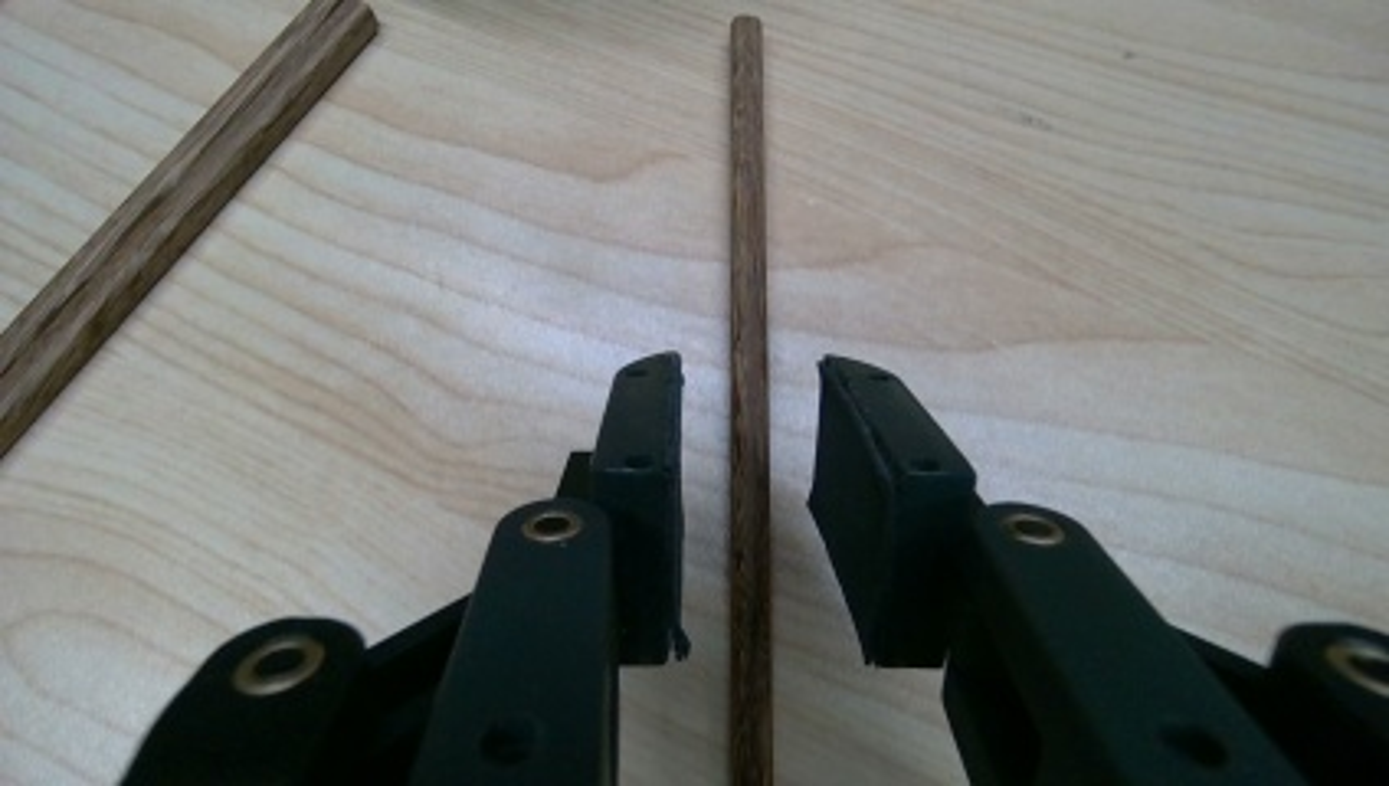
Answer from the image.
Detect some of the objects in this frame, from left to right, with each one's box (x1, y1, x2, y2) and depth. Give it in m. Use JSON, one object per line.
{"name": "brown wooden stick", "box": [0, 0, 377, 458], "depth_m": 0.130}
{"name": "brown wooden stick", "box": [731, 16, 773, 786], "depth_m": 0.110}

